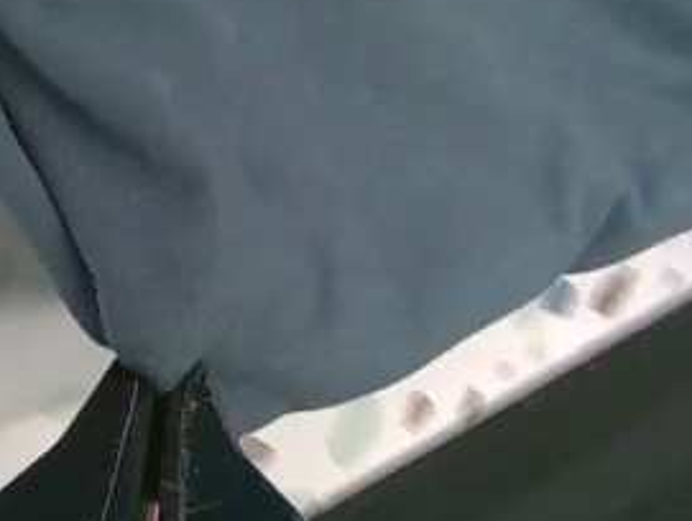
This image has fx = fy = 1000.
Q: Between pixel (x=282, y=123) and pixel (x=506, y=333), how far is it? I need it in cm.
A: approximately 13.4 centimetres
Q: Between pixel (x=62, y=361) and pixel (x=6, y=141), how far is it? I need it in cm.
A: approximately 6.9 centimetres
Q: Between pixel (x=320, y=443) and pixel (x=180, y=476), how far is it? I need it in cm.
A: approximately 16.8 centimetres
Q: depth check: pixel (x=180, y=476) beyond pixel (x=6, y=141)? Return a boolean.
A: false
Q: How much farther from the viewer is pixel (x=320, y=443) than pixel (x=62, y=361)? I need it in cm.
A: approximately 5.4 centimetres
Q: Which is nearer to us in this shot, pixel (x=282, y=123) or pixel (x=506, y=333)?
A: pixel (x=282, y=123)
